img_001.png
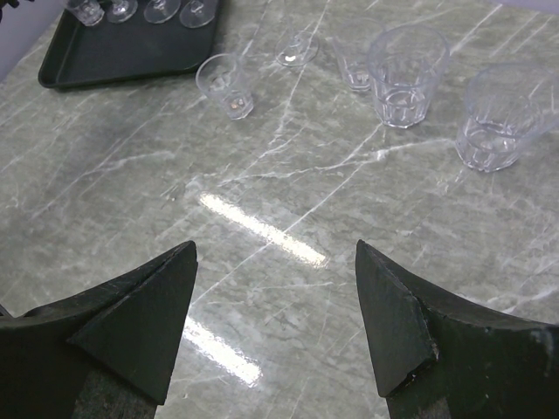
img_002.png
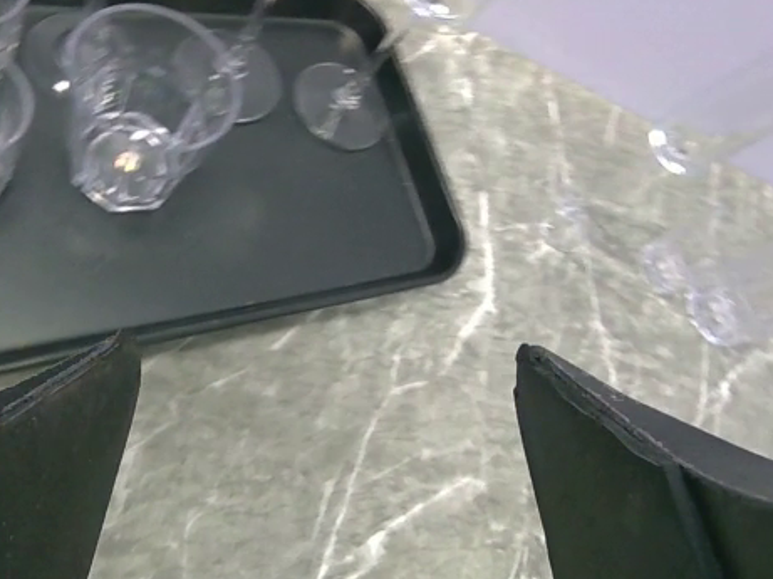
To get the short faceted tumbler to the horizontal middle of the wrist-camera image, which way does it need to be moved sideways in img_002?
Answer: right
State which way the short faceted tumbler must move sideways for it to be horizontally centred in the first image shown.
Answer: left
